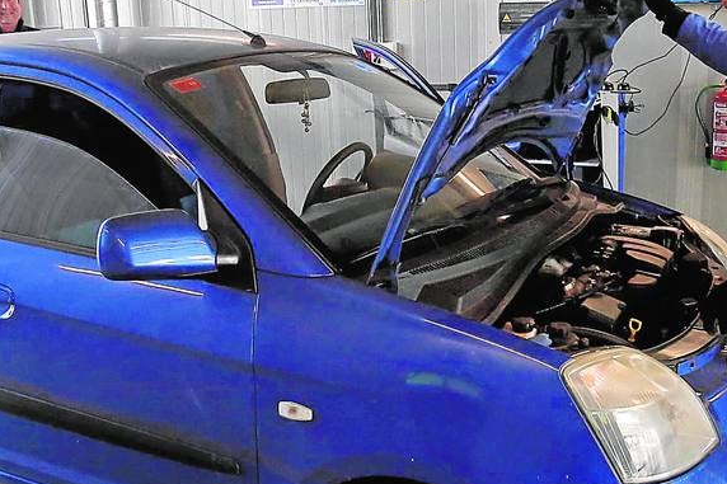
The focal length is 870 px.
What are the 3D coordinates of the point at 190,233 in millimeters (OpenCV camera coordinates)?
(-371, -21, 1937)

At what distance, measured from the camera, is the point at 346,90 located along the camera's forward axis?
2.61m

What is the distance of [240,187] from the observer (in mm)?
2040

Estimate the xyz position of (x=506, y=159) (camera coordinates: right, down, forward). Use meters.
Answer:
(0.46, -0.26, 2.70)

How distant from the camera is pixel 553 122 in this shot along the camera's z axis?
251cm

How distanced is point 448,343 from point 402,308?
5.4 inches

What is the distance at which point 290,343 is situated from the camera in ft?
6.28

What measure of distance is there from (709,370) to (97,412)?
150 cm

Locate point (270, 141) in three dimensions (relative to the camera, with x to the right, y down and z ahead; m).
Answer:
(-0.23, -0.26, 2.25)

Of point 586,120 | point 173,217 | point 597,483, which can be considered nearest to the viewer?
point 597,483

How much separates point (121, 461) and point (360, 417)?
0.76 m

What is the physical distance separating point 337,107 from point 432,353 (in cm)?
103

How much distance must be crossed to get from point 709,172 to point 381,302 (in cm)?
376

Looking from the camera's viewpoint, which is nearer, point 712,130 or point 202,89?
point 202,89

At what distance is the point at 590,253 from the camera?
7.96 feet

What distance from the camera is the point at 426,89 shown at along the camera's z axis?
2.99 meters

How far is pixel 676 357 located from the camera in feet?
6.23

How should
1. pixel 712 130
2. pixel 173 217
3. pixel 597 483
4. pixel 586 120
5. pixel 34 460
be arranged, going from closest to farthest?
pixel 597 483
pixel 173 217
pixel 34 460
pixel 586 120
pixel 712 130

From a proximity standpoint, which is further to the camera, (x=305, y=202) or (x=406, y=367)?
(x=305, y=202)

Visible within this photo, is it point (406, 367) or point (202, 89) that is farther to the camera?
point (202, 89)

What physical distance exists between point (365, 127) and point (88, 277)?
89 centimetres

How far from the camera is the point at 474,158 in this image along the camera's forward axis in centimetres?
223

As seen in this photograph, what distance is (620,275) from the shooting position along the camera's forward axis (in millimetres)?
2394
